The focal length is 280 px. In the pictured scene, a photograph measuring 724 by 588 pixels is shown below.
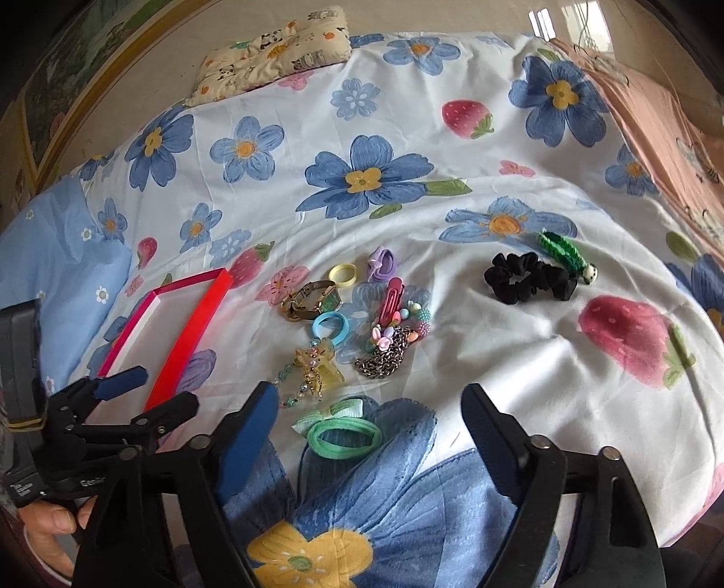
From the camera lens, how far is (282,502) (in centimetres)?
14.3

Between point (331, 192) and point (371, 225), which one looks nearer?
point (371, 225)

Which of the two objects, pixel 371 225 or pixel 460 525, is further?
pixel 371 225

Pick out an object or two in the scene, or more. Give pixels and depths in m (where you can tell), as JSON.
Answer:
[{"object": "panda-print pillow", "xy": [272, 50]}, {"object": "green knitted clip", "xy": [566, 253], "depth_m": 0.234}, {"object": "pink-orange blanket", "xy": [656, 113]}, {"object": "light blue pillow", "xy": [50, 253]}]

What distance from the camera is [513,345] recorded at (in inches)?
7.48

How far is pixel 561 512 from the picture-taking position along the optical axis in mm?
97

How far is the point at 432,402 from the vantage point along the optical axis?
0.583 feet

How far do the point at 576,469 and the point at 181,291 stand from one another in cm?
53.1

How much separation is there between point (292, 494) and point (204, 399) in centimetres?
14.9

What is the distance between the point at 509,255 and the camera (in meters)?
0.241

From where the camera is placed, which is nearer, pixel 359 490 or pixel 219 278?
pixel 359 490

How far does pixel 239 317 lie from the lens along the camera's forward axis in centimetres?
33.8

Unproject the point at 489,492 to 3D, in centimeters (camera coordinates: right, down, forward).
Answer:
(6.8, 10.1, 11.9)

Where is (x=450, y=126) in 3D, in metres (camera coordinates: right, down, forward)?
(0.186, -0.409, 0.503)

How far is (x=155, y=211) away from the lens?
1.911ft

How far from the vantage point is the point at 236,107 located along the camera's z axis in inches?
18.57

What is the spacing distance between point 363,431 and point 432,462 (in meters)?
0.050

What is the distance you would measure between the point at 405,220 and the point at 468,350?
244 millimetres
